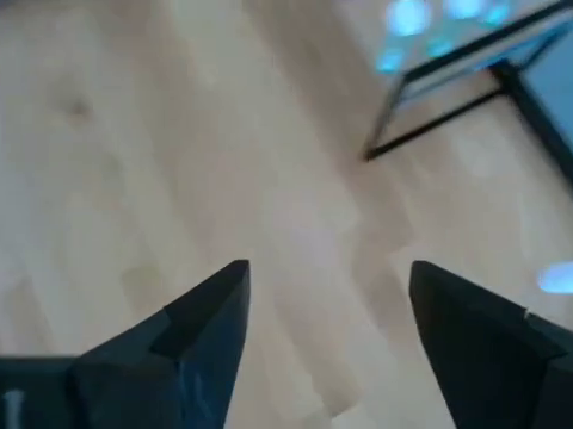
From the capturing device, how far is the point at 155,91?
493 mm

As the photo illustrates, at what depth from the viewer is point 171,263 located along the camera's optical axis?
449mm

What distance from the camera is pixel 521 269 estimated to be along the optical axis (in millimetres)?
447

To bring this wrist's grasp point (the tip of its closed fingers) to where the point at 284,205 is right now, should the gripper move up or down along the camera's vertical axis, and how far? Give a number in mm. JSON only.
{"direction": "up", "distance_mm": 28}

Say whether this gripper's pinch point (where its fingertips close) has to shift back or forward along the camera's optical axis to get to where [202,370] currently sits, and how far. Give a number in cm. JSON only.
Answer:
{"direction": "back", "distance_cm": 4.0}

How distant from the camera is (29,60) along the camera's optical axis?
50.2cm

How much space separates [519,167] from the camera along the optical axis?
0.472m

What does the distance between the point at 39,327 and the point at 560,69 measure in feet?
2.344

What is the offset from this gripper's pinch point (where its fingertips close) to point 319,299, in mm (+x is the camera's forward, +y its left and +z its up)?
(332, -26, -80)

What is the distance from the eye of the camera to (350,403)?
41.9 cm

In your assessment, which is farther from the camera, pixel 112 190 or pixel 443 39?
pixel 112 190

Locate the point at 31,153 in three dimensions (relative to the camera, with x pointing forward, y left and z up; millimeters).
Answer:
(477, 314, 76)

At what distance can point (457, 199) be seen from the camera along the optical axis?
18.28 inches

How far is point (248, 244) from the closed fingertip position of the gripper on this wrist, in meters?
0.350

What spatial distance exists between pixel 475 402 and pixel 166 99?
1.616 ft

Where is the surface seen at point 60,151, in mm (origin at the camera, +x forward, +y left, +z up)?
(477, 279, 77)

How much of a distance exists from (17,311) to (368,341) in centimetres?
39.9

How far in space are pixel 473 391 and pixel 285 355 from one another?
0.377 m

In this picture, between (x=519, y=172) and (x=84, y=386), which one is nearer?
(x=84, y=386)

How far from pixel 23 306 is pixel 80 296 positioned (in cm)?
6.6

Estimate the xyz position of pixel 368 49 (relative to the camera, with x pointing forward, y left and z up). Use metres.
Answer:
(0.341, -0.073, 0.147)

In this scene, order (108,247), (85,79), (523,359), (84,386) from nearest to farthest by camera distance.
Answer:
(84,386) < (523,359) < (108,247) < (85,79)

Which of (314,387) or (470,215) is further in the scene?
(470,215)

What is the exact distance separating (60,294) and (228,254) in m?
0.197

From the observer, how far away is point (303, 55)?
0.503m

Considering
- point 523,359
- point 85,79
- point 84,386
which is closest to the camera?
point 84,386

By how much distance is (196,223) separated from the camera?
18.07 inches
